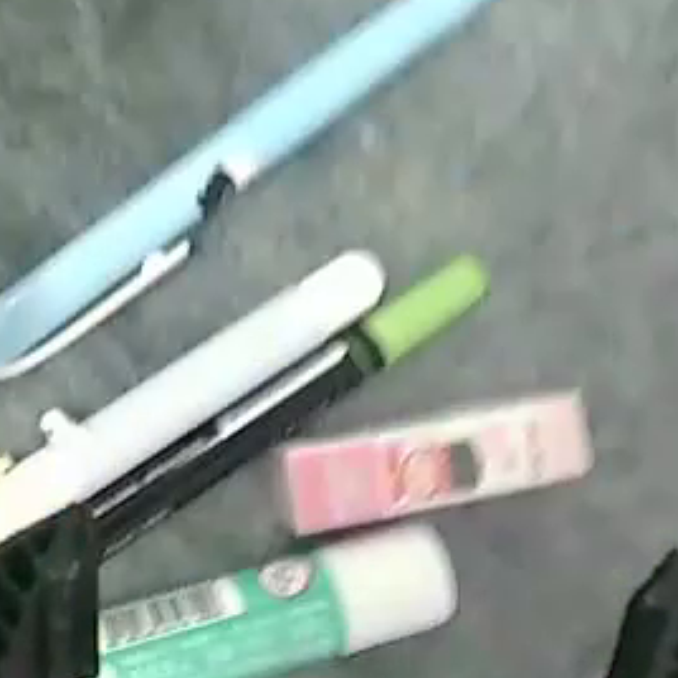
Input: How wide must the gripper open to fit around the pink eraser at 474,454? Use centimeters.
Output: 1.7 centimeters
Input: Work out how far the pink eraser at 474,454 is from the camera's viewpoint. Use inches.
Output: 8.5 inches
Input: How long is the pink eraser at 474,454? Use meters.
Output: 0.062 meters
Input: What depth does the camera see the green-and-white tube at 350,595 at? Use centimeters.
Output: 20.6 centimeters
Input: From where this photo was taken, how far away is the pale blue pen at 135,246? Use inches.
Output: 8.2 inches
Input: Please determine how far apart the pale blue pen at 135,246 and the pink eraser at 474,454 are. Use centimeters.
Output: 7.5 centimeters
